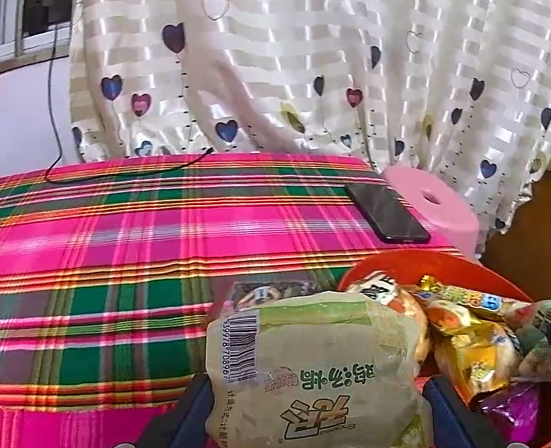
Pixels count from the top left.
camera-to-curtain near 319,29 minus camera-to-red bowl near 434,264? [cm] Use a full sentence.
Depth-wise, the curtain near 319,29 exceeds the red bowl near 434,264 by 31.3 centimeters.
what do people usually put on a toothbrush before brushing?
Toothpaste
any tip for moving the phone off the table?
Grip it gently by the edges
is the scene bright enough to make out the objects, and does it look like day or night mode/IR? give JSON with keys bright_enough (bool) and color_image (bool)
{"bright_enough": true, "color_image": true}
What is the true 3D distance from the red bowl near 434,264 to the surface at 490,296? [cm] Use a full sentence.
Measured in 3D, the distance from the red bowl near 434,264 to the surface at 490,296 is 6.9 centimeters.
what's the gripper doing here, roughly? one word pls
Grasping
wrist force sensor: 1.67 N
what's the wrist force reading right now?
1.67 N
